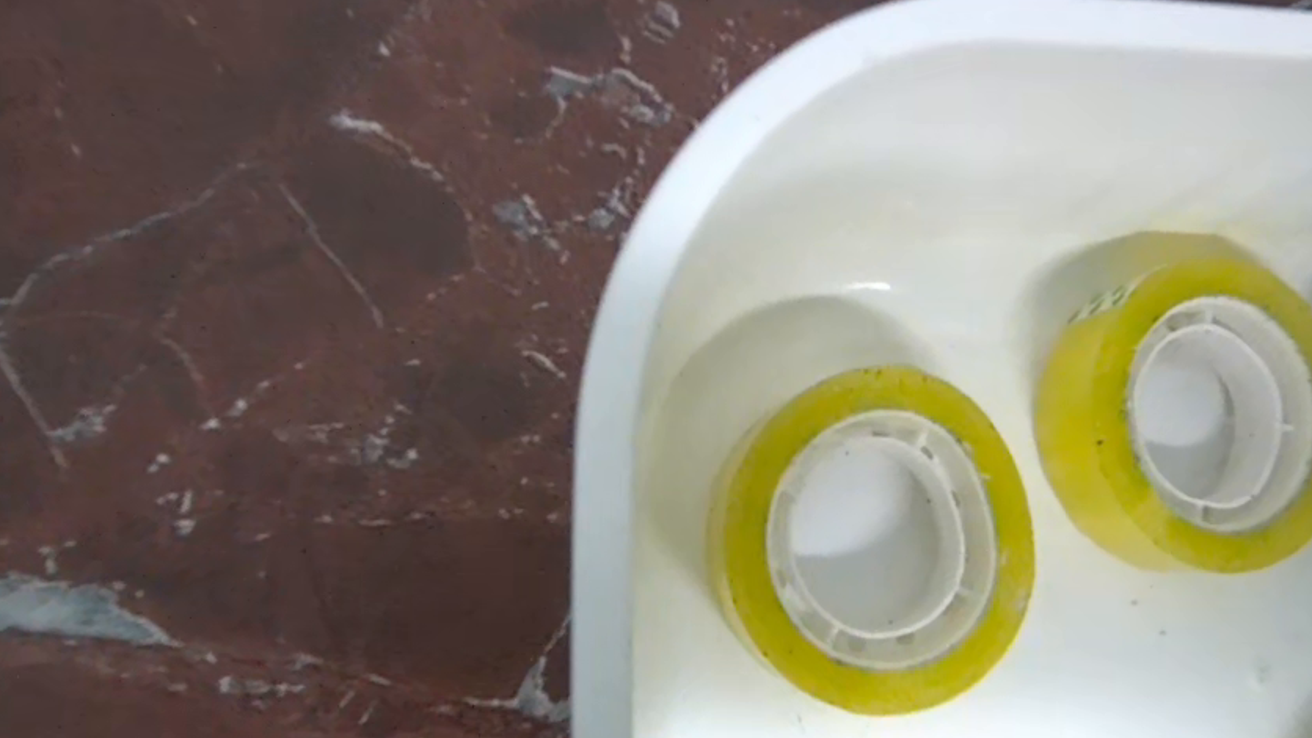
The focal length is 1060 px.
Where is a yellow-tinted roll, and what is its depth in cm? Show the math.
Location: (1220, 503)
Edges: (1193, 258), (1193, 567)
Apparent span = 567 - 258 = 309 px
Real span: about 4.7 cm
Distance from the camera = focal length * real span / apparent span = 1060 * 4.7 / 309 = 16.1 cm
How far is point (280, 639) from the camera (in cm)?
15.6
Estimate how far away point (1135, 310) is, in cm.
16.9
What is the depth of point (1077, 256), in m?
0.18
